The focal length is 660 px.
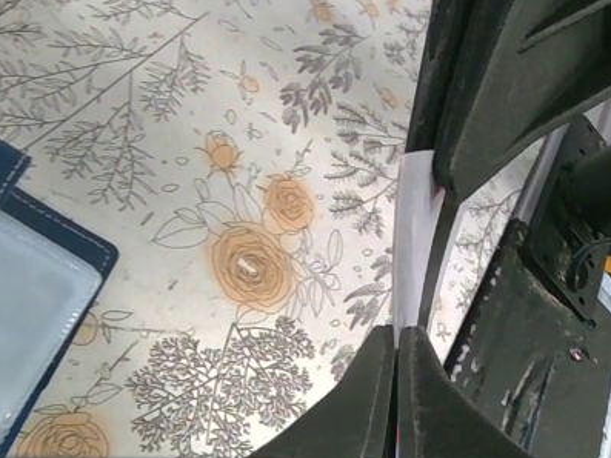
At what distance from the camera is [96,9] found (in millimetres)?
301

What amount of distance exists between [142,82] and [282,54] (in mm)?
88

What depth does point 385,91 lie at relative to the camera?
0.401 m

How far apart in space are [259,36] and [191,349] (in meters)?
0.176

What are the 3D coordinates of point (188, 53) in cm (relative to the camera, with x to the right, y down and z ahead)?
(-5.2, -8.2, 32.2)

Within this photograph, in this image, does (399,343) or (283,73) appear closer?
(399,343)

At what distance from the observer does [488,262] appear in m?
0.391

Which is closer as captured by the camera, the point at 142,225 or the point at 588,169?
the point at 142,225

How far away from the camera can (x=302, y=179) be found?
13.04 inches

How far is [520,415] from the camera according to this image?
34.7cm

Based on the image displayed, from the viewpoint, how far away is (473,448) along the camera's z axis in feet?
0.253

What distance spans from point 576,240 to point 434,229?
0.323 m

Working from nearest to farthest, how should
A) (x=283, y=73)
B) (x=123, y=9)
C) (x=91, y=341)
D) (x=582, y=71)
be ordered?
1. (x=582, y=71)
2. (x=91, y=341)
3. (x=123, y=9)
4. (x=283, y=73)

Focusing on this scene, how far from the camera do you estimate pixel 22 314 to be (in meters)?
0.213

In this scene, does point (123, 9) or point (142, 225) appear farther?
point (123, 9)

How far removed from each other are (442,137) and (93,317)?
155 millimetres

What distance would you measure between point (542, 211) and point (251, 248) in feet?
0.756

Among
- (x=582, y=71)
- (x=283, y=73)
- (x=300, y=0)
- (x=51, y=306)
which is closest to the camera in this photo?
(x=582, y=71)

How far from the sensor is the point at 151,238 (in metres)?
0.271

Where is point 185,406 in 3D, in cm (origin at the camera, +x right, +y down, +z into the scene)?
(-4.3, 6.5, 24.9)

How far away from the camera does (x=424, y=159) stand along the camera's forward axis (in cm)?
14.0

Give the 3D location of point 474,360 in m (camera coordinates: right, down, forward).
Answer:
(0.091, 0.071, 0.344)

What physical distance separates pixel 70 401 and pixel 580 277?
0.327 metres
